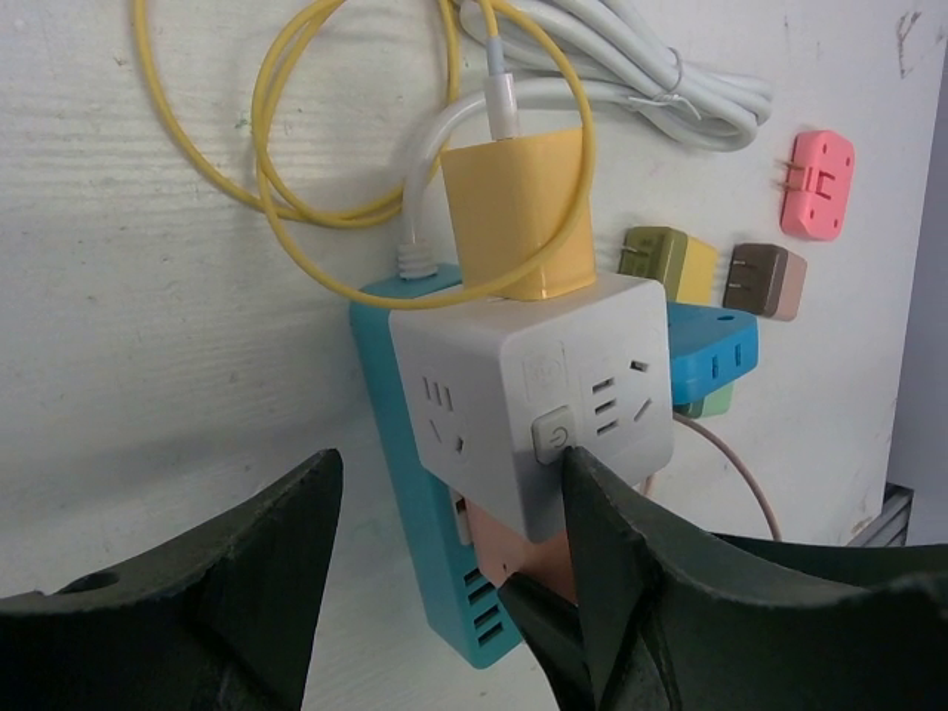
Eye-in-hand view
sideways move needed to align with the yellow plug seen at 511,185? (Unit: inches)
right: 0.6 inches
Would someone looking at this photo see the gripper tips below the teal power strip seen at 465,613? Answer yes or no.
no
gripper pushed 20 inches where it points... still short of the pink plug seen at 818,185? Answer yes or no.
no
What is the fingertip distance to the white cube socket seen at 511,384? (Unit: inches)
~1.1 inches
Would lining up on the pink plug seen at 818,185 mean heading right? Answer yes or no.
yes
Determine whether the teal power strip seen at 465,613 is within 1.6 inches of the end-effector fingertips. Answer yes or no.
no
